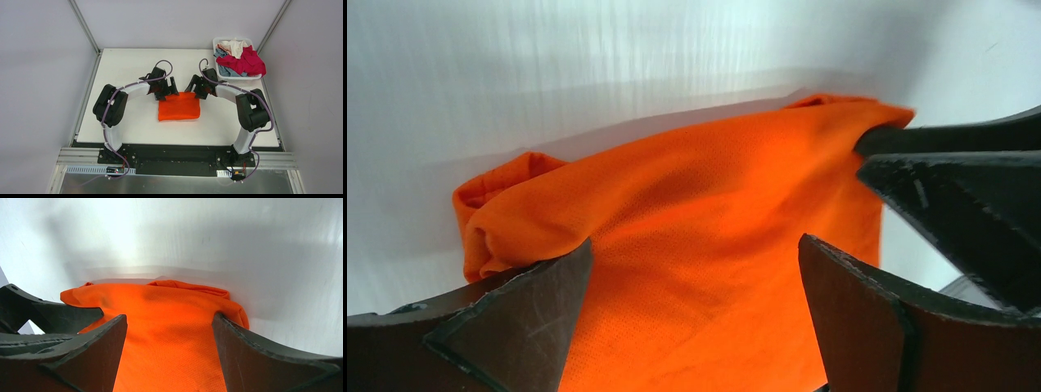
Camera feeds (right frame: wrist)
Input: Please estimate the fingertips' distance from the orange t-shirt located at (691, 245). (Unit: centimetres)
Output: Around 1.7 cm, I'd say.
